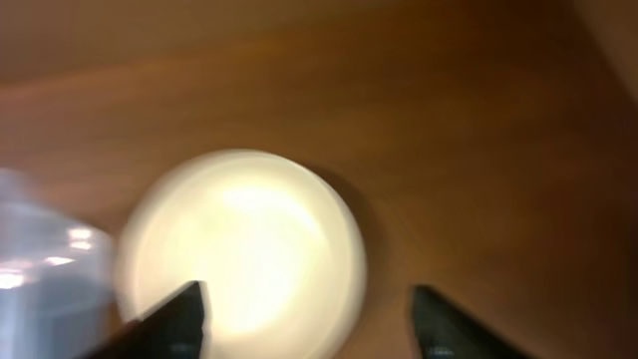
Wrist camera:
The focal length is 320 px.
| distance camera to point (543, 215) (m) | 0.360 |
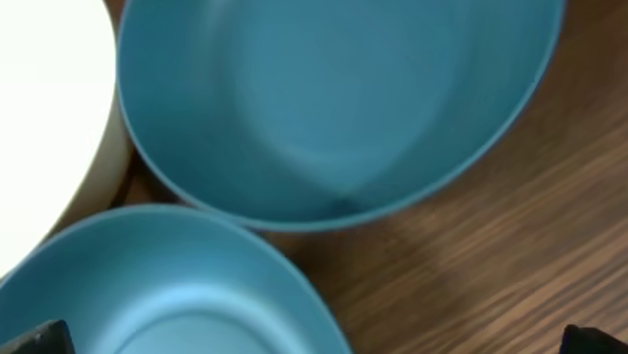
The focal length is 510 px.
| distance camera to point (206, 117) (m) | 0.266 |
